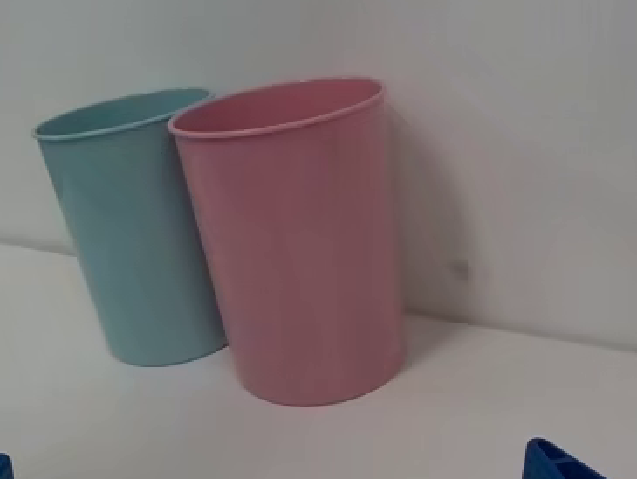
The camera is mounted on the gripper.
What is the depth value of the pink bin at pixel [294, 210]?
It's roughly 47.1 cm from the lens.
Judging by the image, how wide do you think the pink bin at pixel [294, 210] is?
Around 14.5 cm across.
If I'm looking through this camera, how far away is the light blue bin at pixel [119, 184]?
I'd estimate 56.1 cm.
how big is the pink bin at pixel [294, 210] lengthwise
Around 26.3 cm long.
